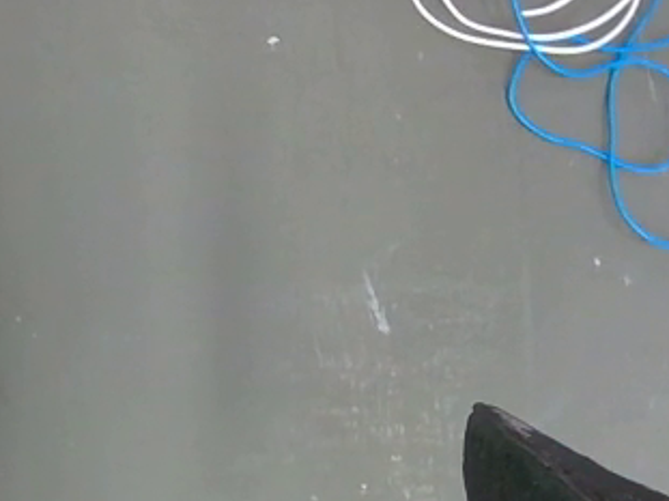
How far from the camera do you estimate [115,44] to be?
328mm

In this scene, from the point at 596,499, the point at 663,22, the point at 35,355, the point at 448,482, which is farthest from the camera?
the point at 663,22

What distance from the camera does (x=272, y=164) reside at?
1.126ft

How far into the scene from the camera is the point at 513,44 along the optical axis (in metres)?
0.379

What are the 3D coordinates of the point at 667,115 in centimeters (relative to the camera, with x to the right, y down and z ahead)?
(14.6, -5.9, 40.2)

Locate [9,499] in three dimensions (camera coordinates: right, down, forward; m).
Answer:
(-0.122, 0.094, 0.298)

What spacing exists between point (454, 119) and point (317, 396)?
131mm

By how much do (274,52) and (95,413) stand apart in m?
0.161

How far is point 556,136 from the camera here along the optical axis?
38.3cm

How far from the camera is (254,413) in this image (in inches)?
13.04

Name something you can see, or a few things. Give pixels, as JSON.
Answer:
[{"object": "blue wire", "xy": [611, 104]}]

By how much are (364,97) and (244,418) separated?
0.461 feet

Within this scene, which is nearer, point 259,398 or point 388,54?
point 259,398

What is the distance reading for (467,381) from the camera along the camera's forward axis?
36.1 cm

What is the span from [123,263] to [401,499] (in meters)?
0.149

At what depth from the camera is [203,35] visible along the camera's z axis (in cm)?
33.9

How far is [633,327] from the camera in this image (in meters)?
0.388

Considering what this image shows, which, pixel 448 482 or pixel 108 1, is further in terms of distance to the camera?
pixel 448 482
